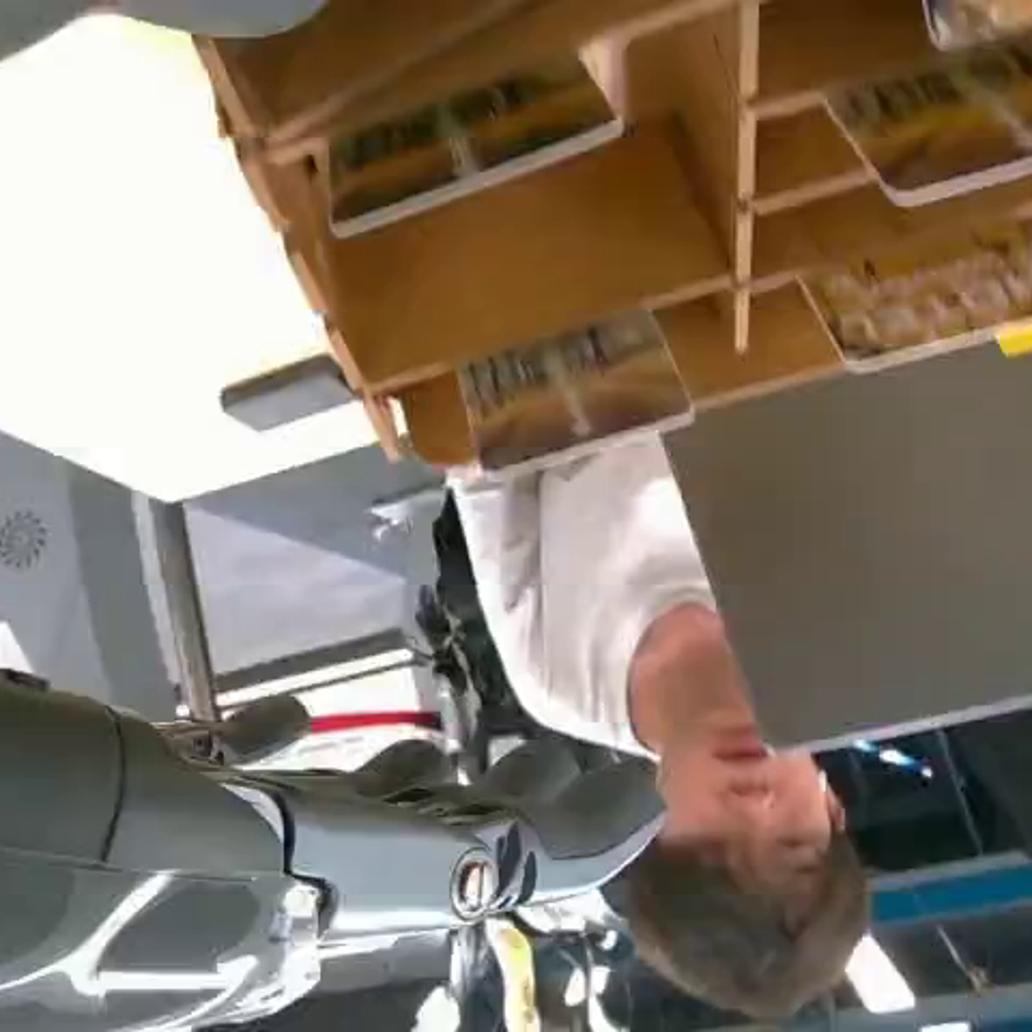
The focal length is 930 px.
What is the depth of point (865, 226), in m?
0.235
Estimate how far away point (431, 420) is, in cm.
27.1
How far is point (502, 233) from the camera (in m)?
0.253
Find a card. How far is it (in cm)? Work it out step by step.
Location: (583, 388)
Edge pixels: (471, 426), (674, 361)
Span in the image = sqrt((674 - 471)**2 + (426 - 361)**2) = 213 px
Real span ~ 5.4 cm
Depth = focal length * real span / span in the image = 930 * 5.4 / 213 = 23.6 cm
